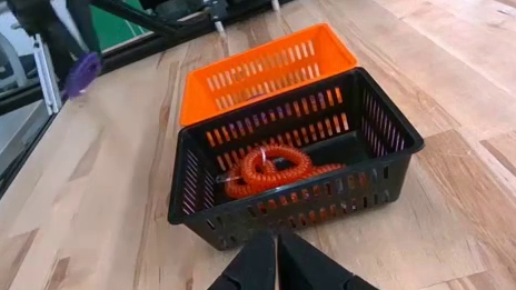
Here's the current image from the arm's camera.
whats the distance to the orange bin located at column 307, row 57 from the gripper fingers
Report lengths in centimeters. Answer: Roughly 31.0 centimeters.
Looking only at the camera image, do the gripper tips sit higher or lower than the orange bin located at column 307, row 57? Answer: In the camera image, the gripper tips appear lower than the orange bin located at column 307, row 57.
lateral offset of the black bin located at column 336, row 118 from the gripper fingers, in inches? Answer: About 2.6 inches to the right, I think.
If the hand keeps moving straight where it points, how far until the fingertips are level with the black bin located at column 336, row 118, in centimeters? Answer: That'd be 20.0 centimeters.
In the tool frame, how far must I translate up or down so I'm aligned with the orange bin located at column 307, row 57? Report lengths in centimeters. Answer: Go 4.6 centimeters up.
